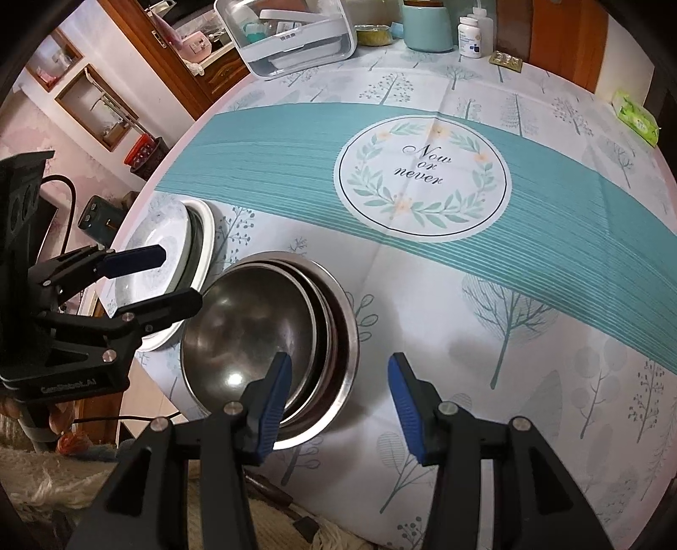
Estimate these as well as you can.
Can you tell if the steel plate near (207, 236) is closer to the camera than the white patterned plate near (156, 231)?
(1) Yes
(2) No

1

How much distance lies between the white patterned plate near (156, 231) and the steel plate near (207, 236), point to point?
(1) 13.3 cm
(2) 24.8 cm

1

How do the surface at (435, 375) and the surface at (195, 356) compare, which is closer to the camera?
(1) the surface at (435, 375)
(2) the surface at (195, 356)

2

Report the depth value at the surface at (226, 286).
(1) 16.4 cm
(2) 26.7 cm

1

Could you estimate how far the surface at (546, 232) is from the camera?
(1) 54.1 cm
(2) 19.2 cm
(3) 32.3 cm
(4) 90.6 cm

2

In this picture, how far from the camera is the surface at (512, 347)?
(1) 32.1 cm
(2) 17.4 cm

2

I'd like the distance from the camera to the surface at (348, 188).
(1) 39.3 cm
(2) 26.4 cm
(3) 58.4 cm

2

